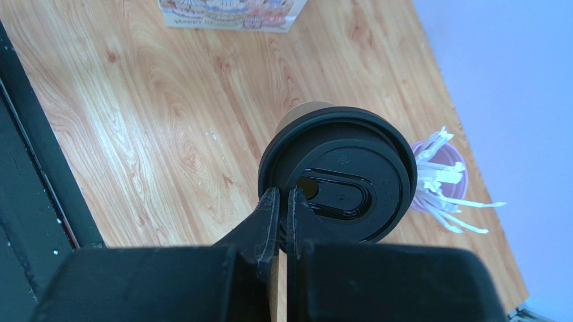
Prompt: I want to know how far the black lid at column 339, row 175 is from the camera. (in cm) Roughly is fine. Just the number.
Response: 14

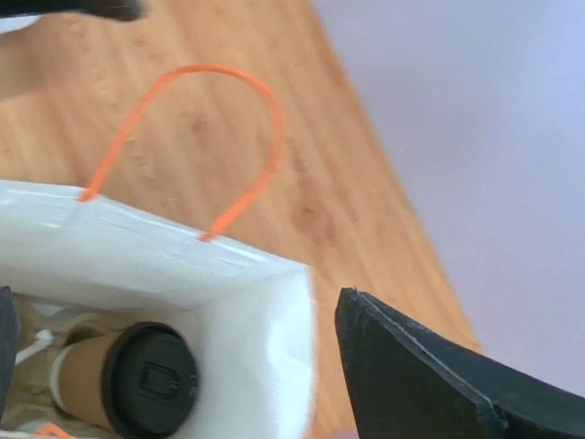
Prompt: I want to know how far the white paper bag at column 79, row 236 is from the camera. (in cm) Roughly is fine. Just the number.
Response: 37

